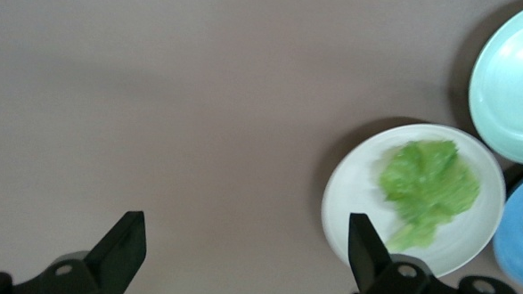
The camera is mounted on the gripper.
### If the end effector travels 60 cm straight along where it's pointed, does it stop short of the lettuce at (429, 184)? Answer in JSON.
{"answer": false}

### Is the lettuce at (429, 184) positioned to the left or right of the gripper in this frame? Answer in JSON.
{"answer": "right"}

